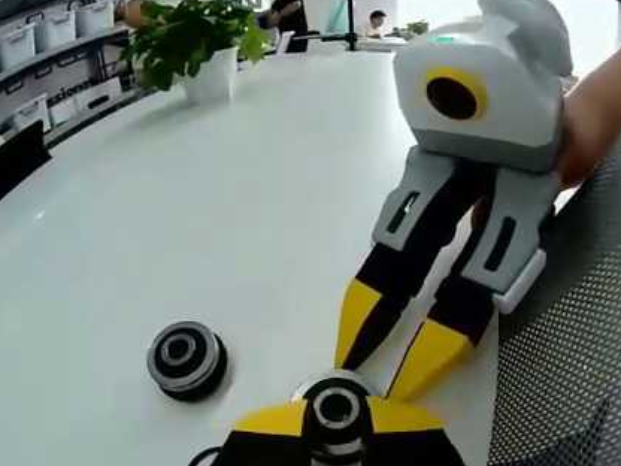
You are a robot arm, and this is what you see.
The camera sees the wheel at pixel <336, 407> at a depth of 122 millimeters.
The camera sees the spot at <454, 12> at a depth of 3499 millimeters.
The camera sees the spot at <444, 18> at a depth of 3613 millimeters.
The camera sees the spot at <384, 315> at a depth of 151 millimeters.
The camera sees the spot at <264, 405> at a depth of 137 millimeters.
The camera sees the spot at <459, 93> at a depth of 109 millimeters.
